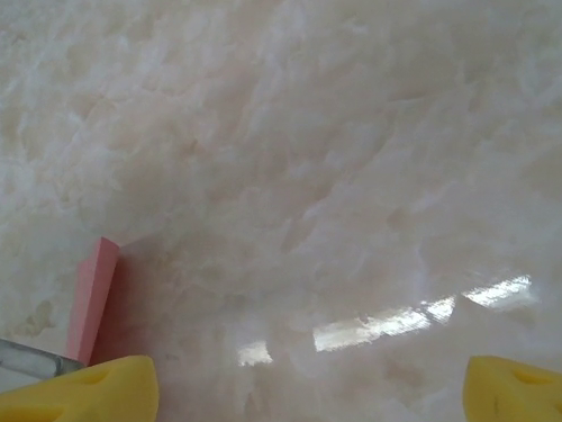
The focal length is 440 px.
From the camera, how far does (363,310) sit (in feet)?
0.803

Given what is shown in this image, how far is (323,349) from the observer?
9.99 inches

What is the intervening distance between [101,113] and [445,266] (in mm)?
297

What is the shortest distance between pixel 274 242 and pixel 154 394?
0.614ft

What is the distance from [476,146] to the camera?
0.226 meters

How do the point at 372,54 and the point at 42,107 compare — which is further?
the point at 42,107

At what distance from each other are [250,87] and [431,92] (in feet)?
0.410

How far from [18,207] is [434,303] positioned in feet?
1.271

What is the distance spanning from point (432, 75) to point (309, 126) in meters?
0.079

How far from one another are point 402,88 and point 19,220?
36.7 cm

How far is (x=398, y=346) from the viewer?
0.232 m

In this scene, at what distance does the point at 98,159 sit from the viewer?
37.3 centimetres

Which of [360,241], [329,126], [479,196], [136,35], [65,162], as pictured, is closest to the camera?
[479,196]

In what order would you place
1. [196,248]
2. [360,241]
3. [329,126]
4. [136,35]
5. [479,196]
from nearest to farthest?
[479,196] → [360,241] → [329,126] → [196,248] → [136,35]

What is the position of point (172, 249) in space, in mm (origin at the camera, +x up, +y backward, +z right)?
(-28, -324, -78)

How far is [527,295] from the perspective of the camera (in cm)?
20.4

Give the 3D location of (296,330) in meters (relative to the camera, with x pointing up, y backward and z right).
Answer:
(-0.071, -0.265, 0.009)

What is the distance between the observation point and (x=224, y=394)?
284mm

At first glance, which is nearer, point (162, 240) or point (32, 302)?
point (162, 240)

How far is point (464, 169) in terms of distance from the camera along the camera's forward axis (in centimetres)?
22.7

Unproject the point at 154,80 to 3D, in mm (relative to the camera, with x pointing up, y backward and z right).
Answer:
(100, -344, -97)

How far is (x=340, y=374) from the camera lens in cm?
24.7

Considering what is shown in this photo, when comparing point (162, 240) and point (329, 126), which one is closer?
point (329, 126)
